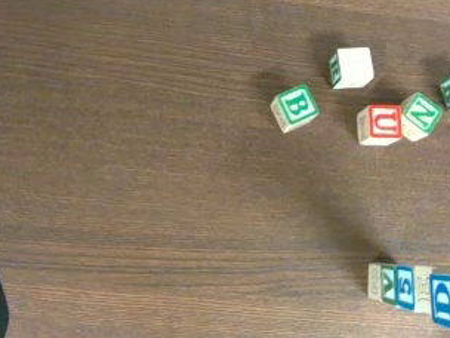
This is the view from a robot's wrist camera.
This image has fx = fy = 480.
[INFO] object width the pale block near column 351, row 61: 39 millimetres.
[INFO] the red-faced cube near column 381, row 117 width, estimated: 39 millimetres.
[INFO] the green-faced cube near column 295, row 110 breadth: 38 millimetres.
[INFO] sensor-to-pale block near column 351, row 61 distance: 438 millimetres.
